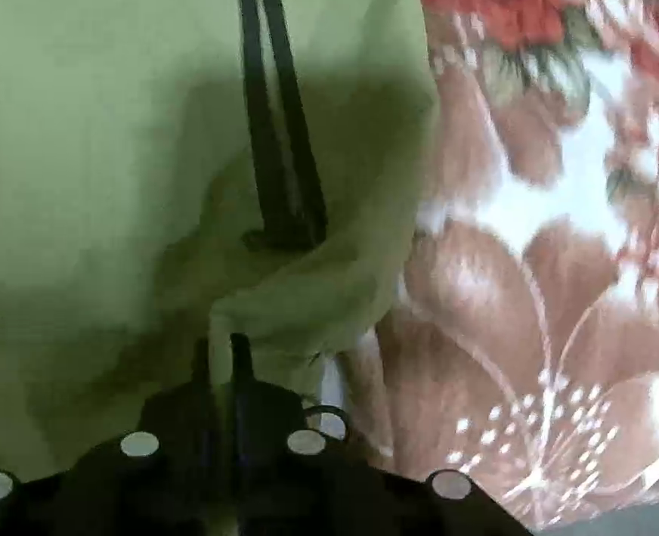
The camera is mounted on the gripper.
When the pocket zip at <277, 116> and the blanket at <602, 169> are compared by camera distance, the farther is the blanket.
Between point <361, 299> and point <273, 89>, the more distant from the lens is point <273, 89>.
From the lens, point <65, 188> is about 0.16 metres away.
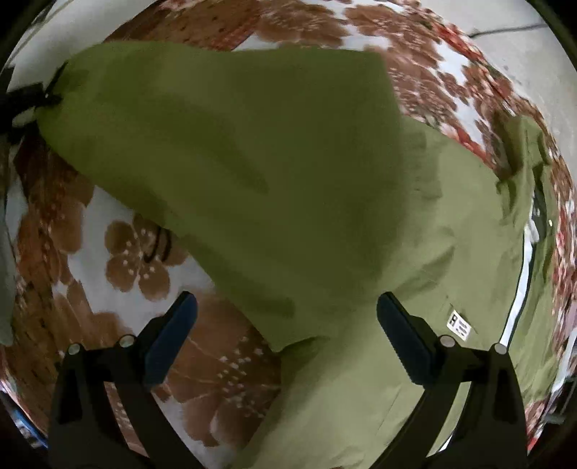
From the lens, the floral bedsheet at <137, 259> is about 0.16 metres away.
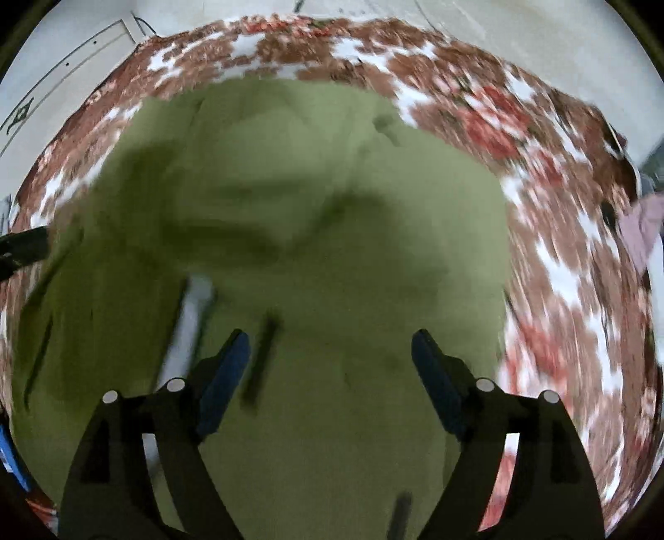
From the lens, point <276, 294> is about 0.22 metres away.
